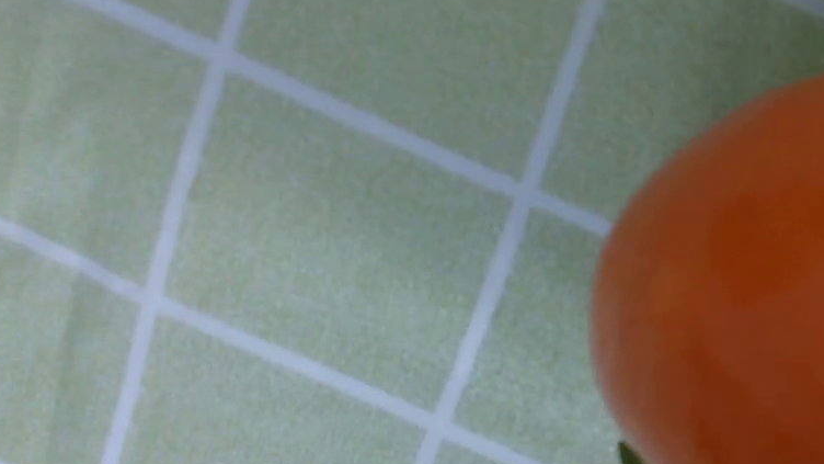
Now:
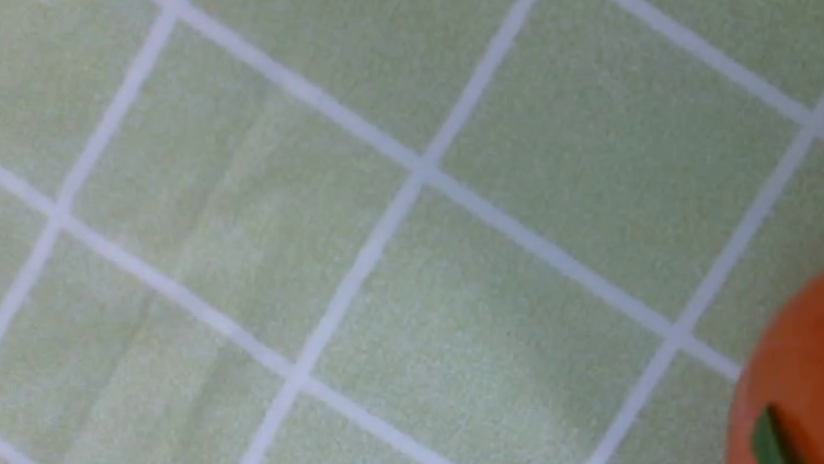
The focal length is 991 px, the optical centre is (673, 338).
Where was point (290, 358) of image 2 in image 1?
[140, 282]
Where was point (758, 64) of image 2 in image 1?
out of view
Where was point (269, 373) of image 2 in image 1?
[123, 301]
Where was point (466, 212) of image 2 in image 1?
[276, 95]
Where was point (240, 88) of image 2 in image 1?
[21, 4]
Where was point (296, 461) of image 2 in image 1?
[171, 386]
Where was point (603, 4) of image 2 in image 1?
out of view
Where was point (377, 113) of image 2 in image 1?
[161, 3]
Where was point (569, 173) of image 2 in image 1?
[373, 32]
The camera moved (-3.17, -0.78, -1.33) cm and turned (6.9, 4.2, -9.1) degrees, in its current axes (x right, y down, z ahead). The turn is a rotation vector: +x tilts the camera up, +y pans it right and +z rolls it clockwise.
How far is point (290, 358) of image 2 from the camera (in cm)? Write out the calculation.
In image 1: (140, 282)
Lens distortion: small
Corrected for the turn = (140, 282) rotated by (-6.9, -4.2, 9.1) degrees = (52, 308)
Disparity in x = 52 - 290 = -238 px
Pixels from centre = 52 - 673 = -621 px
Depth = (focal length · move right - pixels from centre · move ahead) / disparity = (991 · (-3.17) - (-621) · (-1.33)) / (-238) = (-3141.47 - 825.93) / (-238) = -3967.4 / (-238) = 16.7 cm
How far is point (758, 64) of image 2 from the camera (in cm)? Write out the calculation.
In image 1: out of view, so can't triangulate
Depth ≈ 16.0 cm
